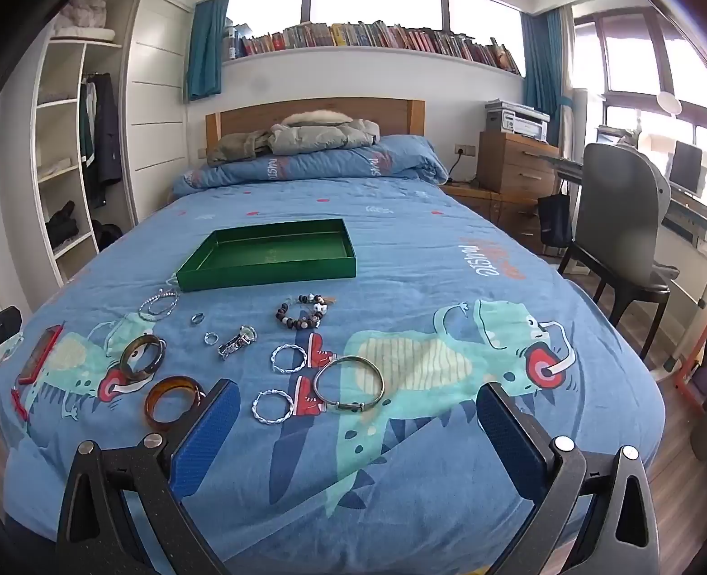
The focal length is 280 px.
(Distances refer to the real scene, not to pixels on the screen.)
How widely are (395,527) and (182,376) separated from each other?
256 mm

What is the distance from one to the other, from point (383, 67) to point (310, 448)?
2.11 metres

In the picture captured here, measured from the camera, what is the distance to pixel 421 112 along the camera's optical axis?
160.0cm

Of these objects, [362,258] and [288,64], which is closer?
[362,258]

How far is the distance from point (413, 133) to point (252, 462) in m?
1.98

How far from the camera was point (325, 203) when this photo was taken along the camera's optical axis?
891mm

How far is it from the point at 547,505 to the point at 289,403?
23.9 cm

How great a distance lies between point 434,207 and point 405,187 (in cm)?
36.9

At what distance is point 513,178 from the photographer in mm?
1519

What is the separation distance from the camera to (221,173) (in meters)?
1.33

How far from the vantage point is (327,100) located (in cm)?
157.1

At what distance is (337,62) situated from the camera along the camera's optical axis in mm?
1462

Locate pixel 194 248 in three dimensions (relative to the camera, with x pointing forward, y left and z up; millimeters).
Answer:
(571, 369, 93)

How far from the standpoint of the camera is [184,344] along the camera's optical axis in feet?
1.01

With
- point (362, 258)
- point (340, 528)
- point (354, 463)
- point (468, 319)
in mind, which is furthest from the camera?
point (362, 258)

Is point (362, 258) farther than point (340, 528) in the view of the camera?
Yes

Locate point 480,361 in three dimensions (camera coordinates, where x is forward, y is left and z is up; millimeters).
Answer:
(286, -144, -82)

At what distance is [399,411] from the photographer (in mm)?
232

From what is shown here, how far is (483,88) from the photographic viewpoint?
1.51 metres

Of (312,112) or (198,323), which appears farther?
(312,112)

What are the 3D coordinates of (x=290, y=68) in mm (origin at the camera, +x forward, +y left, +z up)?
(1470, 444, 1533)

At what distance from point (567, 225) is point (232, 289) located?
186.1 cm

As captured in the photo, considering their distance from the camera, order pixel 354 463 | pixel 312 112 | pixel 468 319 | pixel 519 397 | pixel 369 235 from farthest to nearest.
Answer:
pixel 312 112 > pixel 369 235 > pixel 468 319 > pixel 519 397 > pixel 354 463
